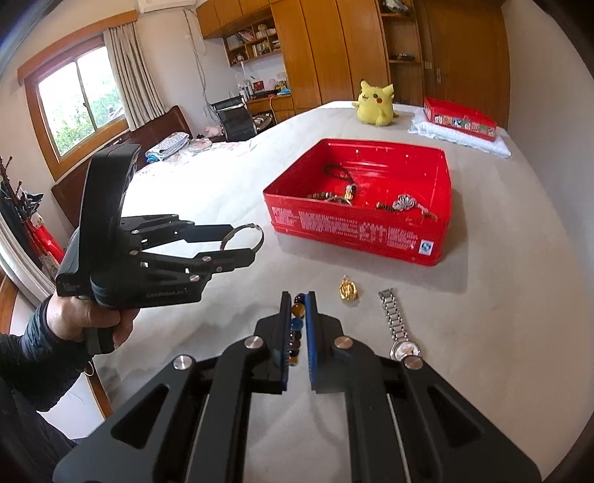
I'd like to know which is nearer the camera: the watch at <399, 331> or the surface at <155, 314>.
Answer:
watch at <399, 331>
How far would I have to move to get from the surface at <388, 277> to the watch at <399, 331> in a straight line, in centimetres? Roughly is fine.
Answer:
7
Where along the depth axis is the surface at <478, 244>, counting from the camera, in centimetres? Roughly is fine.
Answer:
25
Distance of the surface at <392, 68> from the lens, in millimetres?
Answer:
1617
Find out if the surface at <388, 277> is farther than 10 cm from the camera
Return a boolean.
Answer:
True
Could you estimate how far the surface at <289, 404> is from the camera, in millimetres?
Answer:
167
